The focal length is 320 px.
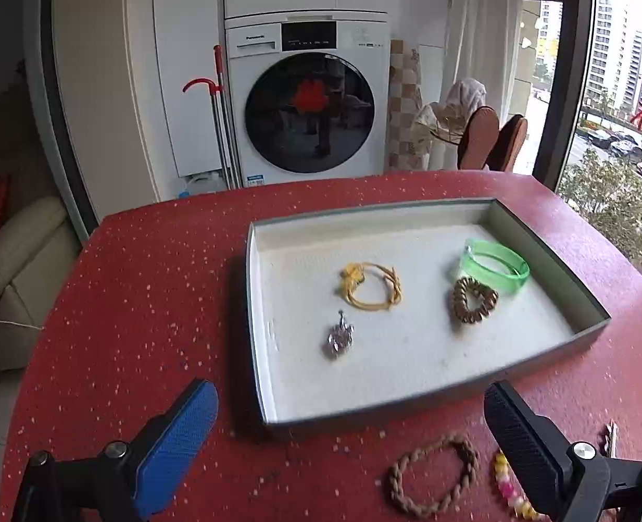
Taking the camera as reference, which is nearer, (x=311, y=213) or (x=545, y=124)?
(x=311, y=213)

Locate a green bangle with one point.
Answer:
(498,280)

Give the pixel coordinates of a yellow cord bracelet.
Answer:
[352, 280]

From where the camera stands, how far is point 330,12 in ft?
2.889

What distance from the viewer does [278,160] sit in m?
1.216

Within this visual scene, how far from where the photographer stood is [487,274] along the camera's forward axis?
0.795 ft

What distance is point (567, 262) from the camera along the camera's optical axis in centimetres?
29.8

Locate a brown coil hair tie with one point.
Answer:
(459, 298)

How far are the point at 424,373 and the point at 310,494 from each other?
0.366 feet

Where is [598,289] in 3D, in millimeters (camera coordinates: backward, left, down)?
(-258, -306, 25)

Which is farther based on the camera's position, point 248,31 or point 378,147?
point 378,147

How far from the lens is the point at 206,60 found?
936 millimetres

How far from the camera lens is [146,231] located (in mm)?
383

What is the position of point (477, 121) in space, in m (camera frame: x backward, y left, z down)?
(-0.788, -0.438, -0.413)

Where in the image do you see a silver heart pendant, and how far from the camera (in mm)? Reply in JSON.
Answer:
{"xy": [340, 337], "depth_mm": 230}

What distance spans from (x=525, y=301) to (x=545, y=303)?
0.024 meters

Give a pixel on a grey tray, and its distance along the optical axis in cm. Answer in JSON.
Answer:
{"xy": [399, 349], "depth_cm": 22.2}

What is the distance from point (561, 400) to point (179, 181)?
134.2cm

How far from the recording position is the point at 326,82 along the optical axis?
1.048m

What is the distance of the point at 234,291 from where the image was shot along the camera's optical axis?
28.5cm

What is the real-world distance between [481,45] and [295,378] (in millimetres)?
1233

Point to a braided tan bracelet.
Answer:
(399,485)
